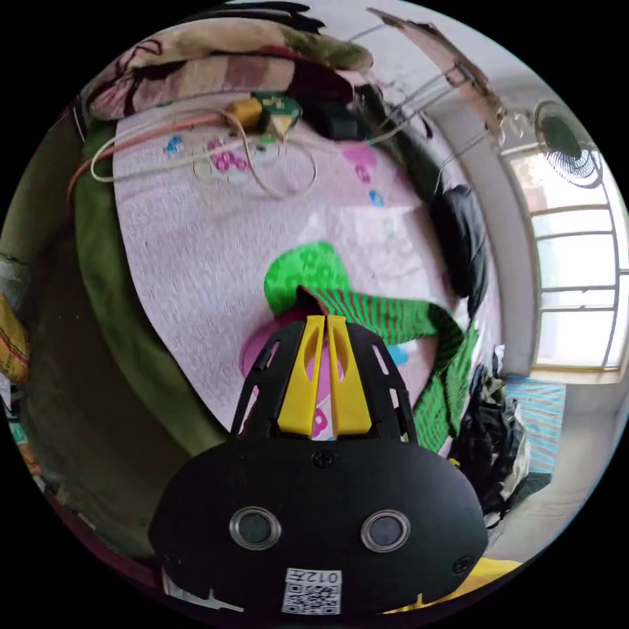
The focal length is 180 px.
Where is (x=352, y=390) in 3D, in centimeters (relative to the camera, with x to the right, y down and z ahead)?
(1.5, 3.0, 7.5)

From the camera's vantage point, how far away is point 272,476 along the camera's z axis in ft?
0.136

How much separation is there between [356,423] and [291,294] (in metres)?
0.192

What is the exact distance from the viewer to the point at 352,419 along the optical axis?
6.4 cm

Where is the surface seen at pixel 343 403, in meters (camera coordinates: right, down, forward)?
(0.011, 0.034, 0.070)

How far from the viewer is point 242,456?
46 mm

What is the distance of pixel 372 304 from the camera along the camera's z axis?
0.997 ft

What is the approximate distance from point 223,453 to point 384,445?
5.3 centimetres

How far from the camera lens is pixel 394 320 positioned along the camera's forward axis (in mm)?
335

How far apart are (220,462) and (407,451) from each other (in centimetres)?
6.0

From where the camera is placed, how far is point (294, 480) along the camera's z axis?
0.041 m

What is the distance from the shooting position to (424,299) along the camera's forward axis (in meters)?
0.384

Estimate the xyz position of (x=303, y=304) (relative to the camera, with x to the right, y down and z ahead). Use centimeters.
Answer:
(-1.9, -2.1, 24.0)

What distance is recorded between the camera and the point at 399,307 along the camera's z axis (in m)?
0.340

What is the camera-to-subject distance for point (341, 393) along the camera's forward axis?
0.074m

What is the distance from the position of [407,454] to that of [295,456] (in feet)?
0.117

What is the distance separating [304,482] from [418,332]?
0.401m
